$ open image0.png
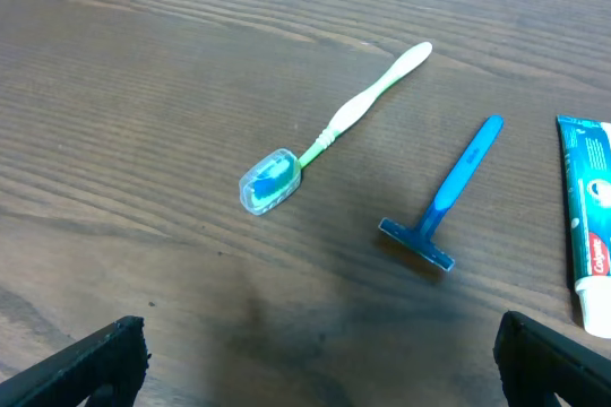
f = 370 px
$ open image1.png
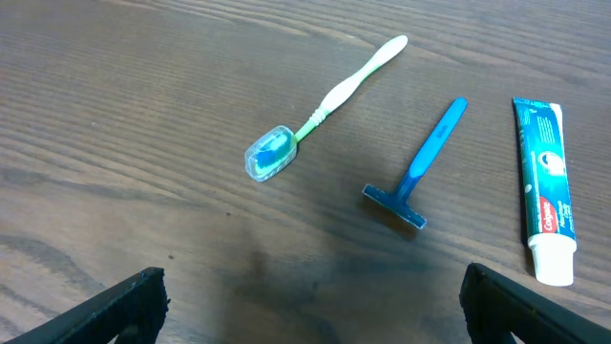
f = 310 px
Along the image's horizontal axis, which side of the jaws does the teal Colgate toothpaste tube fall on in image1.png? Right
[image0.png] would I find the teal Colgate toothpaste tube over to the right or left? Right
